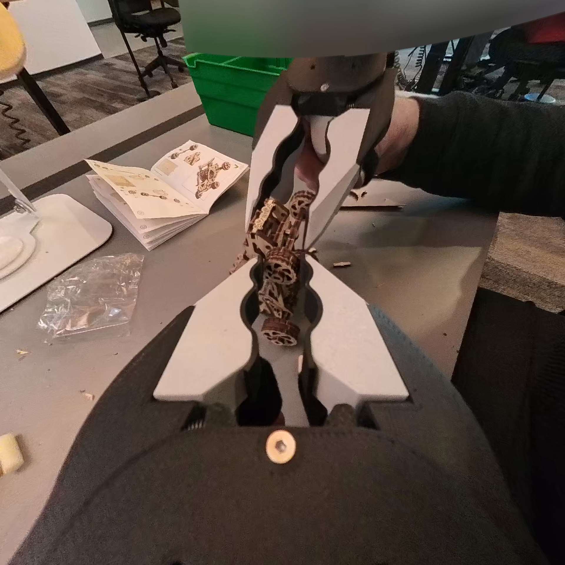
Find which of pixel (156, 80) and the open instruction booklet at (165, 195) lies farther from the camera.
Pixel (156, 80) is more distant.
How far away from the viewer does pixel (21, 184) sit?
It's roughly 38.6 centimeters from the lens.
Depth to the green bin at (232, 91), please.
Approximately 39.1 centimeters.
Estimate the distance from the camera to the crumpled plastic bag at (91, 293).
Close to 23.7 centimeters.
